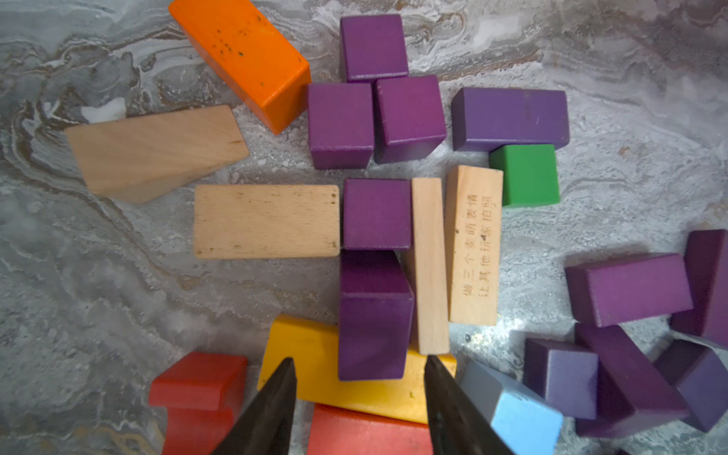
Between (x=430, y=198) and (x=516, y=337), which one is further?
(x=516, y=337)

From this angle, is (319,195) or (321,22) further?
(321,22)

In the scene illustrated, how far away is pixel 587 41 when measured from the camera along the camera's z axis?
0.537 feet

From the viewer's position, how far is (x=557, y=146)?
5.59 inches

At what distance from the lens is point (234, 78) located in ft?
0.364

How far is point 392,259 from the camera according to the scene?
127 millimetres

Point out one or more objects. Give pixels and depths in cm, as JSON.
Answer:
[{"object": "purple brick", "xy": [373, 314], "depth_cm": 10.2}]

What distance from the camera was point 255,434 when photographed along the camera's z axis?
2.44 inches

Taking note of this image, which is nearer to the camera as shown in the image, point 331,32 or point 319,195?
point 319,195

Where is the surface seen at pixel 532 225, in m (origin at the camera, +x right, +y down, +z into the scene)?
(0.101, 0.001, 0.149)

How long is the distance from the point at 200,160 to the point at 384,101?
92 mm

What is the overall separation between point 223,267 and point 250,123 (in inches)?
2.88

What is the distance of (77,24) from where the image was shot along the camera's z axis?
13.5cm

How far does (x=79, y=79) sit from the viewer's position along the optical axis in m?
0.132

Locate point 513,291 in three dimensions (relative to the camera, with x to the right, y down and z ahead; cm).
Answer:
(8.6, 3.6, 14.5)

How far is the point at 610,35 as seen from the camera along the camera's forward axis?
16.6 centimetres

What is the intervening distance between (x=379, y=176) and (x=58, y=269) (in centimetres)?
16.5
